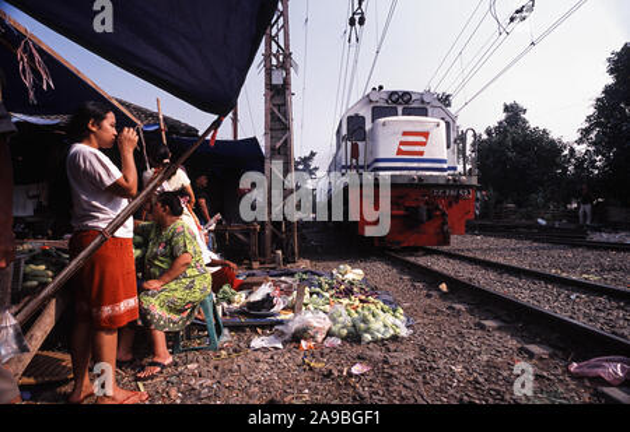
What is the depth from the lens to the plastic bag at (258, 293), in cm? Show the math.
Edge pixels: (247, 302), (272, 283)
True size across the view ≈ 37.6 cm
Size in the image = √((272 − 247)² + (302 − 283)²) = 31 px
Focal length ≈ 320 px
Depth = focal length × true size ÷ size in the image = 320 × 37.6 ÷ 31 = 388.1 cm
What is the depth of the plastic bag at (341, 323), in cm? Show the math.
Edge pixels: (341, 304), (341, 338)
True size across the view ≈ 34.9 cm
Size in the image = 338 − 304 = 34 px
Depth = focal length × true size ÷ size in the image = 320 × 34.9 ÷ 34 = 328.5 cm
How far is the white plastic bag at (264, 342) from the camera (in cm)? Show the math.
Edge pixels: (249, 342), (282, 341)
True size across the view ≈ 30.5 cm
Size in the image = √((282 − 249)² + (342 − 341)²) = 33 px
Depth = focal length × true size ÷ size in the image = 320 × 30.5 ÷ 33 = 295.8 cm
